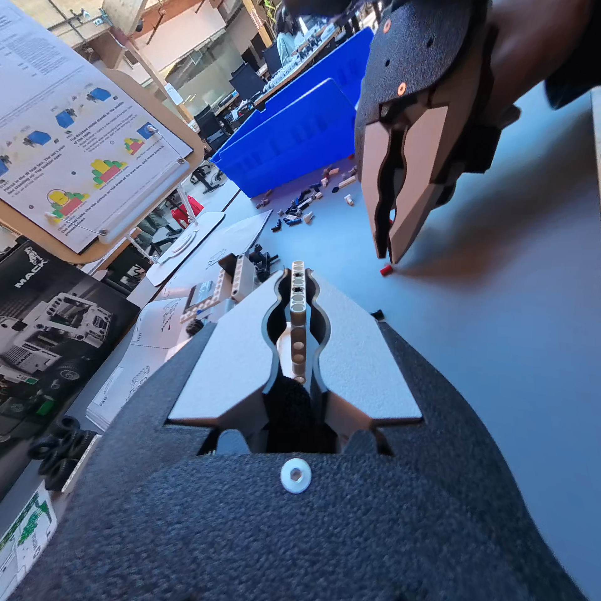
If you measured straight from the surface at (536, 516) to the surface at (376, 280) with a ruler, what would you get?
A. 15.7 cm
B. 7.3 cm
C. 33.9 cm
A
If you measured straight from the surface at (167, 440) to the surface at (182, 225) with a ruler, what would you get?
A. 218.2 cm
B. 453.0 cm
B
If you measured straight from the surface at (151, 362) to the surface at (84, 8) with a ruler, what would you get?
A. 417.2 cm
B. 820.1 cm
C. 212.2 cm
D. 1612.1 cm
B
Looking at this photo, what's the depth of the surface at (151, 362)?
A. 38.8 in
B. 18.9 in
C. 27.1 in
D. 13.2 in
D
